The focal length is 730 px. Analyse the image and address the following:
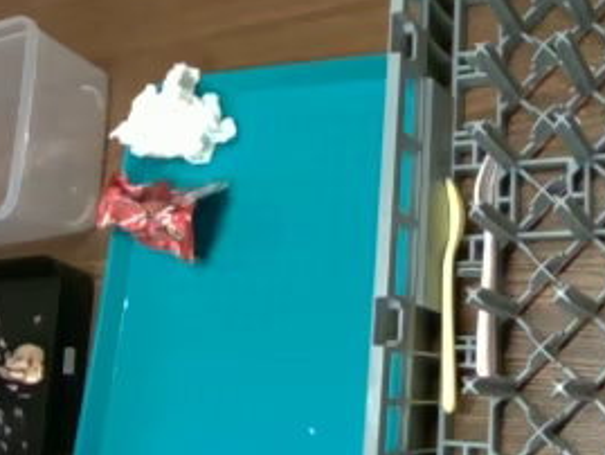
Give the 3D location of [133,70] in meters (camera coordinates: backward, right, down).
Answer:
(-0.760, -0.158, -0.152)

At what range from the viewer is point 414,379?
0.462 metres

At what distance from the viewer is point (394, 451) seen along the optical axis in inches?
17.20

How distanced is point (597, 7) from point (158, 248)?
0.407 meters

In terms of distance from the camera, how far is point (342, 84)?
0.615 metres

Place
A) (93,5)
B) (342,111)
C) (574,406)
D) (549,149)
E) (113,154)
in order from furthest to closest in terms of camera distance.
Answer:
(93,5) > (113,154) > (342,111) > (549,149) > (574,406)

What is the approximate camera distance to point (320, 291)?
22.83 inches

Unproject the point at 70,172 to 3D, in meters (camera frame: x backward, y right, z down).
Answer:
(-0.709, -0.201, -0.049)

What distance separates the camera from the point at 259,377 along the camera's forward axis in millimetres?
593

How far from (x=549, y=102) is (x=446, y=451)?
10.03 inches

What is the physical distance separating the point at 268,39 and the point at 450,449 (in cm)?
39.5

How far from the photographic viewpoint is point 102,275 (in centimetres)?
71.2

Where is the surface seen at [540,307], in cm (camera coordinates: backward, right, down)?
(-47.3, 16.1, 5.4)

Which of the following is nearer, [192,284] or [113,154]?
[192,284]

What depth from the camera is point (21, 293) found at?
760mm

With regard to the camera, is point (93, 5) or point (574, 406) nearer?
point (574, 406)

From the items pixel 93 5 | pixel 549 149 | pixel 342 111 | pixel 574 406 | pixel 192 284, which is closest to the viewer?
pixel 574 406

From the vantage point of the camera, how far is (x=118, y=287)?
0.692 metres

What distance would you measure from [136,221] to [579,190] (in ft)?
1.208

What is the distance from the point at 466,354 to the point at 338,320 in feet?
0.389

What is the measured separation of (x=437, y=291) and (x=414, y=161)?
8.9 centimetres

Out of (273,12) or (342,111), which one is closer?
(342,111)

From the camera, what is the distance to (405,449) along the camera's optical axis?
445mm
